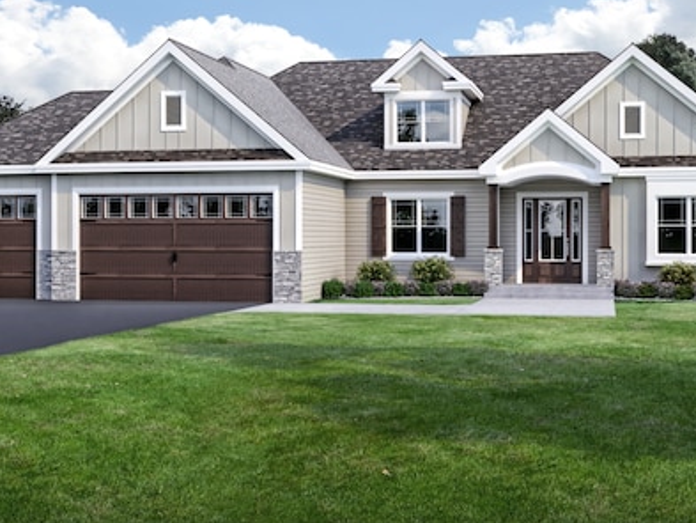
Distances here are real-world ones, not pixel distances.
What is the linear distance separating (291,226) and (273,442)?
50.6 ft

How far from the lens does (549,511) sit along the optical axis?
6.52 metres

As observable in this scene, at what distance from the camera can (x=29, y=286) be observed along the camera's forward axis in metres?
25.7

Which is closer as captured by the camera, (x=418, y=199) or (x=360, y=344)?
(x=360, y=344)

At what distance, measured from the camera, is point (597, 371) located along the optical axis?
11.6 metres

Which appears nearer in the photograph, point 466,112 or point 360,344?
point 360,344

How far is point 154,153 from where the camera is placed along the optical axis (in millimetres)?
24480

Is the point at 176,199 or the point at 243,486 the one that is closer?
the point at 243,486

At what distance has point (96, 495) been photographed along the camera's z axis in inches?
274

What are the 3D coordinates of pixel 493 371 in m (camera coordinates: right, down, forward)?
(1.62, 1.22, 11.65)

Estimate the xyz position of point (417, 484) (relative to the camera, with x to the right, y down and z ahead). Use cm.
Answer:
(47, 150, 708)

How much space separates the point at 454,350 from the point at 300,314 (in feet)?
22.7

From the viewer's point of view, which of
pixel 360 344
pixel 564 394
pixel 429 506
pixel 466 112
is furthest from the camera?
pixel 466 112

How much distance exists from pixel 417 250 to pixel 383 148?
293 centimetres

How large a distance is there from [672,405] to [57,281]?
60.1 ft

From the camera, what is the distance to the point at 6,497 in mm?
6959

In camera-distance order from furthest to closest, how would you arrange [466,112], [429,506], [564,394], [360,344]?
[466,112], [360,344], [564,394], [429,506]

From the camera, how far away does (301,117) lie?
28.7m

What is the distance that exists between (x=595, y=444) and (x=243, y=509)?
301 centimetres

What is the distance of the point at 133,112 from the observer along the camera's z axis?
24742mm

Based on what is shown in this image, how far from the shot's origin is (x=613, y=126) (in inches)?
1019

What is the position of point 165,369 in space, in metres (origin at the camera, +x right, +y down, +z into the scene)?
(-2.04, 1.21, 11.81)

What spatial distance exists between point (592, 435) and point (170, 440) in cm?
337
